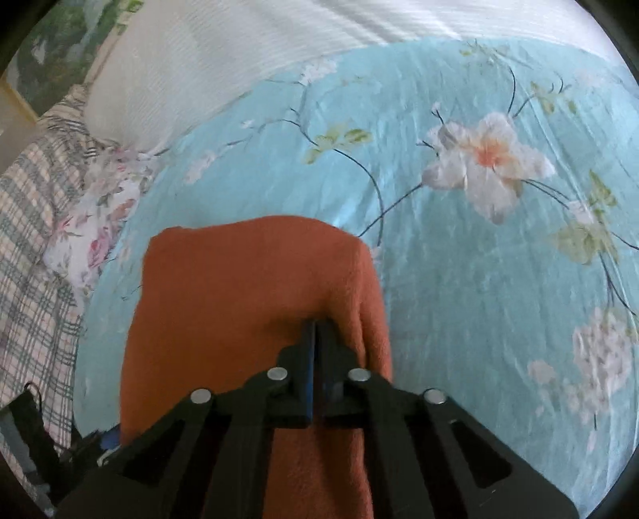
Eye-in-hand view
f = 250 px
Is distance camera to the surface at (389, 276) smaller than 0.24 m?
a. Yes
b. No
a

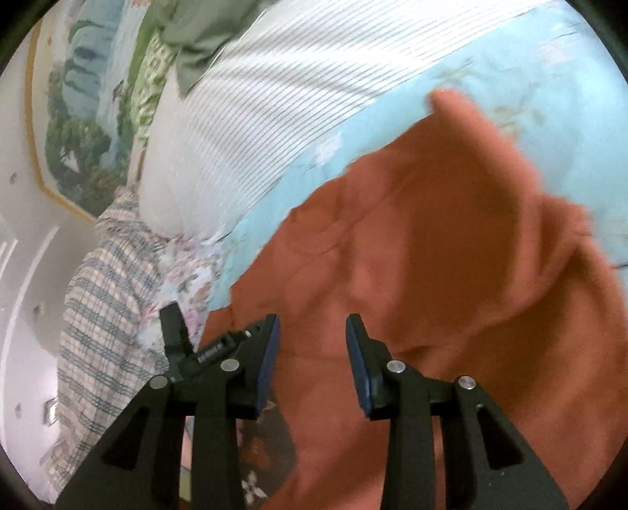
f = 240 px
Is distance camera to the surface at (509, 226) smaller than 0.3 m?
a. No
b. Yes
b

